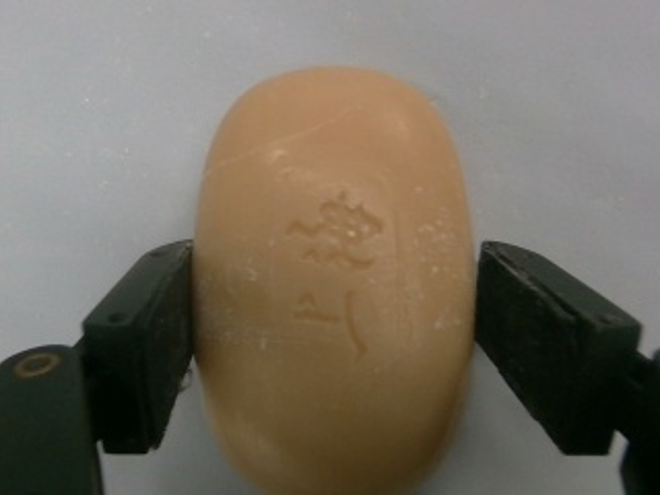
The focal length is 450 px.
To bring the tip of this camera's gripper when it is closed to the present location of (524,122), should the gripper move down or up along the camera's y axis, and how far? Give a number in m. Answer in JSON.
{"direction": "up", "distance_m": 0.036}

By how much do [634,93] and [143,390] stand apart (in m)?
0.124

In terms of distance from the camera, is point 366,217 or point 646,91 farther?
point 646,91

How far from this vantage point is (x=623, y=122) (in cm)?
11.0

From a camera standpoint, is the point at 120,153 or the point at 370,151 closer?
the point at 370,151

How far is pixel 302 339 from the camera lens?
7.4cm

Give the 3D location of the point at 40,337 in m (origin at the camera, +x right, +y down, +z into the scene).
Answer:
(-0.071, 0.022, 0.105)

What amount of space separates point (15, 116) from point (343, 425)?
0.356 feet

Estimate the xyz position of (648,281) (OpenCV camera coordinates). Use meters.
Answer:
(0.074, 0.008, 0.108)

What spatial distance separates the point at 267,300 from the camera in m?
0.074

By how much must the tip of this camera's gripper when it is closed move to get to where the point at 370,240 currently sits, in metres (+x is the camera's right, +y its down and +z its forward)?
(0.005, -0.008, -0.039)

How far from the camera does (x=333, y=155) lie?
3.01 inches

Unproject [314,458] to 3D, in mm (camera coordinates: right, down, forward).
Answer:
(-3, 36, 76)

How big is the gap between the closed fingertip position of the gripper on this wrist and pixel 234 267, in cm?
4.1

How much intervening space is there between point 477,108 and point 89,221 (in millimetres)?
98

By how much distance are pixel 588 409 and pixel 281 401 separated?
0.154 ft

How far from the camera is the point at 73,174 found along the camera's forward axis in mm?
107

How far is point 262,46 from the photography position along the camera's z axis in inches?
4.33

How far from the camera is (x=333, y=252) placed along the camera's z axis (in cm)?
7.3

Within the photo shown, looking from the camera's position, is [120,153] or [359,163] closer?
[359,163]

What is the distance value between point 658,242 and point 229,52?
0.112 metres

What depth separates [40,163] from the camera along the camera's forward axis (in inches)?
4.23

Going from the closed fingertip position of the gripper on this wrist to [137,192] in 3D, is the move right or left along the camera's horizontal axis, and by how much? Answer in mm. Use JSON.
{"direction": "left", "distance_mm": 49}

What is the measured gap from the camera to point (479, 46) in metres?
0.111

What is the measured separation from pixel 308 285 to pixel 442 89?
0.214 feet
